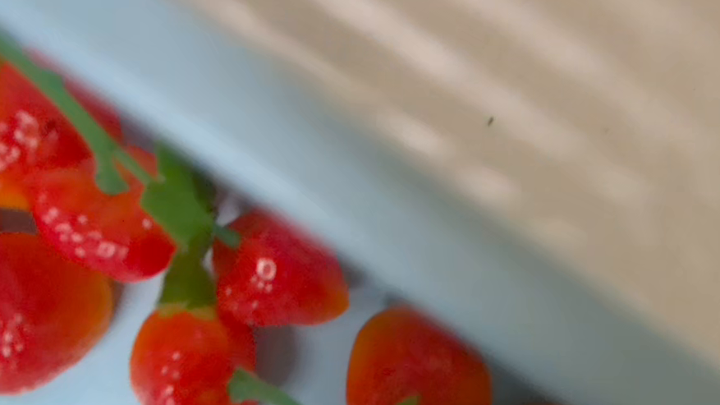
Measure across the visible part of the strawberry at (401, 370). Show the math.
Physical size ≈ 2.6 cm
Opposite edges: (349, 365), (491, 380)
Apparent size = sqrt((491 - 349)^2 + (380 - 365)^2) = 143 px
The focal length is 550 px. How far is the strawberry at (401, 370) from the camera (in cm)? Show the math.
Depth = focal length * physical size / apparent size = 550 * 2.6 / 143 = 10.0 cm
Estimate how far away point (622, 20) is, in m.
0.119
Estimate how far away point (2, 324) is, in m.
0.090
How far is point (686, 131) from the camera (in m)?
0.120
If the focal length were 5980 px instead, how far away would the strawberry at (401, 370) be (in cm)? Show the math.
Depth = focal length * physical size / apparent size = 5980 * 2.6 / 143 = 108.7 cm
